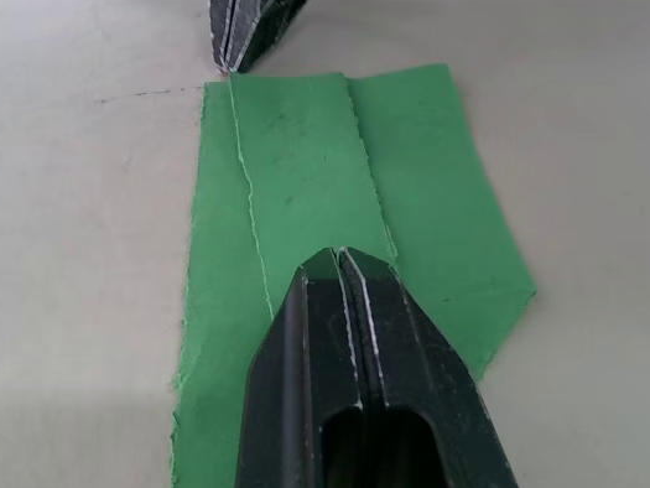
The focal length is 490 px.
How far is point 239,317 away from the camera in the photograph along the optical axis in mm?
100

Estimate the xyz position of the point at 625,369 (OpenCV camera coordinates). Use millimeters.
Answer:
(63, 26, 104)

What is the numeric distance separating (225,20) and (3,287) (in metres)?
0.09

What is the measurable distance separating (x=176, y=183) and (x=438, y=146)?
2.71 inches

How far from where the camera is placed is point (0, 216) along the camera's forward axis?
0.390 feet

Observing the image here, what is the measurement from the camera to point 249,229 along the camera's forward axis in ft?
0.37

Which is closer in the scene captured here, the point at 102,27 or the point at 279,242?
the point at 279,242

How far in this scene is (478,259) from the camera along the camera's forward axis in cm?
11.3

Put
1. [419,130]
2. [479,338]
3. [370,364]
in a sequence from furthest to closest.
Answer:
1. [419,130]
2. [479,338]
3. [370,364]

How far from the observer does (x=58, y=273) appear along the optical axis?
0.360 ft

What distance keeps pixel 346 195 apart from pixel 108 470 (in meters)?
0.07

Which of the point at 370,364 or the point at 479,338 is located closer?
the point at 370,364

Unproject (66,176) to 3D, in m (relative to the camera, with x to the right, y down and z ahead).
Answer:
(-0.069, -0.018, 0.126)

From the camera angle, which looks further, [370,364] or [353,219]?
[353,219]

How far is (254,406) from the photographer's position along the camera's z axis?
6.1cm

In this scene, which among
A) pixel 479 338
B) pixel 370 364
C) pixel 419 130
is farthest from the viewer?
pixel 419 130

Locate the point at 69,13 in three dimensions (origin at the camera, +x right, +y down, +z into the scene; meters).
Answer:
(-0.092, -0.083, 0.167)

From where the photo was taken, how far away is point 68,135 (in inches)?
5.28

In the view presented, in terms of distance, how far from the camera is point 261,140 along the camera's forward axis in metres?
0.13

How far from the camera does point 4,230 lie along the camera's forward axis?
4.59 inches

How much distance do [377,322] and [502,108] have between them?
103mm

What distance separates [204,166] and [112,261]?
33 mm

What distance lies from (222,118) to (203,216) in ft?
0.11
